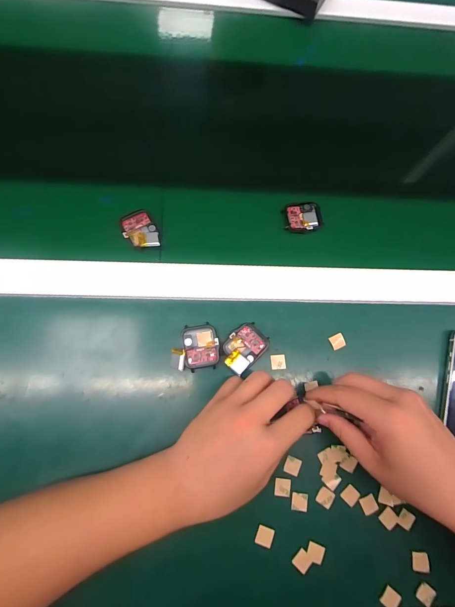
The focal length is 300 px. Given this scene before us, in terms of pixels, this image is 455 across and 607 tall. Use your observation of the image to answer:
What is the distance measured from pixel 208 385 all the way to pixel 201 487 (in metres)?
0.102

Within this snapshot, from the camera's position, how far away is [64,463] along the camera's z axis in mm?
293

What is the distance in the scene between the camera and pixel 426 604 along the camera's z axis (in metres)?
0.287

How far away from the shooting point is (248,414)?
0.817 feet

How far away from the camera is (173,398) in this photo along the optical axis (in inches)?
12.30

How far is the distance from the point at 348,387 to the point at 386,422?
40mm

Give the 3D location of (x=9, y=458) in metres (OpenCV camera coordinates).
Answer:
(-0.207, 0.148, 0.285)

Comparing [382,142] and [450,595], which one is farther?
[382,142]

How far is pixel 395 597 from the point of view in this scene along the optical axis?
0.942ft

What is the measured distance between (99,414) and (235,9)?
0.582 metres

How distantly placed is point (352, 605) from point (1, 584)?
299mm

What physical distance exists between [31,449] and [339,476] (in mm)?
304

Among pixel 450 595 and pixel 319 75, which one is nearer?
pixel 450 595

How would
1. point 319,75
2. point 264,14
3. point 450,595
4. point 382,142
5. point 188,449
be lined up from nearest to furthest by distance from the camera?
point 188,449 < point 450,595 < point 264,14 < point 319,75 < point 382,142

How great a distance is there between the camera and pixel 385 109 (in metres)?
0.608

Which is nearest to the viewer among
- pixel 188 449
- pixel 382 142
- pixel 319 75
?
pixel 188 449

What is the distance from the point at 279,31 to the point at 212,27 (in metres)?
0.102

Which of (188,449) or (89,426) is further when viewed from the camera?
(89,426)

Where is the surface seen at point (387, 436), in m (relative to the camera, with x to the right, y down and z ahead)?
(0.123, 0.103, 0.233)

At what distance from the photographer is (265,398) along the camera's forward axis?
0.256 m

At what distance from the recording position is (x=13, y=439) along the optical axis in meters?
0.289

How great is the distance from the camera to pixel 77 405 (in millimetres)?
305

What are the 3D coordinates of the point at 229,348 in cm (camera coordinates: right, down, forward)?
(0.2, 4.8, 32.1)
